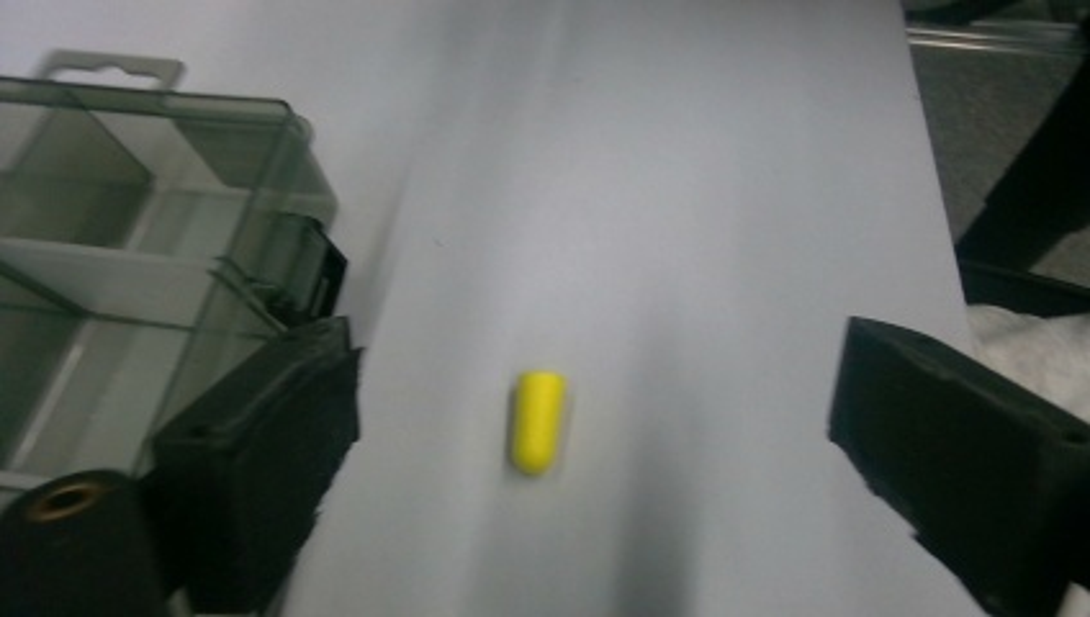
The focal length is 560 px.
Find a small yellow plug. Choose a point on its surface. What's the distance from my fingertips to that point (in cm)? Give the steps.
Where the fingertips would meet: at (592, 345), depth ≈ 11.4 cm
Small yellow plug: at (538, 420), depth ≈ 14.0 cm
Ahead = object depth − fingertip depth = 14.0 − 11.4 = 2.6 cm
Right of the fingertips ≈ -1.1 cm
Down from the fingertips ≈ 2.0 cm
Total distance = √(ahead² + right² + down²) = √(2.6² + (-1.1)² + 2.0²) = 3.5 cm
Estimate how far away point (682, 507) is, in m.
0.141
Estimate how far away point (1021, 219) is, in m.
0.346
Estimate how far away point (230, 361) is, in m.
0.125
